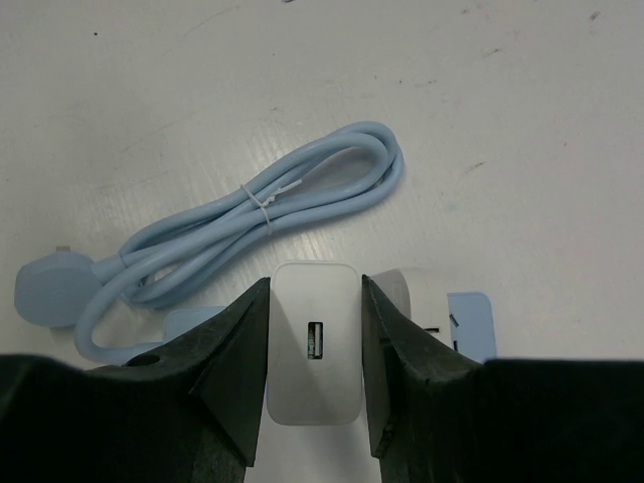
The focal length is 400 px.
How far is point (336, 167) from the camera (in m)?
0.243
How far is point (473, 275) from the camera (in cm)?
24.2
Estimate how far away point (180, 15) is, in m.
0.249
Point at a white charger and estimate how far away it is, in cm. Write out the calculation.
Pixel: (314, 377)
Edges: (314, 262), (314, 425)
Size in pixels = 425 − 262 = 163 px
True size ≈ 5.2 cm
Depth = focal length × true size ÷ size in pixels = 400 × 5.2 ÷ 163 = 12.8 cm
